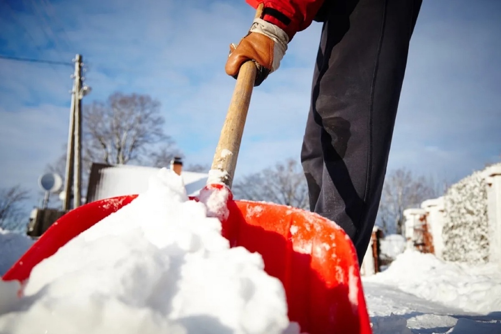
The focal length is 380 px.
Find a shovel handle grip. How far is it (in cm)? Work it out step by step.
Pixel: (234, 121)
Edge pixels: (221, 181), (261, 2)
Size in pixels = √((261 − 221)² + (181 − 2)²) = 183 px
Physical size ≈ 37.7 cm
Depth = focal length × physical size ÷ size in pixels = 380 × 37.7 ÷ 183 = 78.3 cm
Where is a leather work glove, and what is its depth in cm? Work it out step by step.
Pixel: (258, 50)
Edge pixels: (228, 74), (282, 30)
Size in pixels = √((282 − 228)² + (74 − 30)²) = 70 px
Physical size ≈ 15.8 cm
Depth = focal length × physical size ÷ size in pixels = 380 × 15.8 ÷ 70 = 85.8 cm
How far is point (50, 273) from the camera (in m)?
0.602
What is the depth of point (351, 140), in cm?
85.3
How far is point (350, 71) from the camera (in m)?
0.881
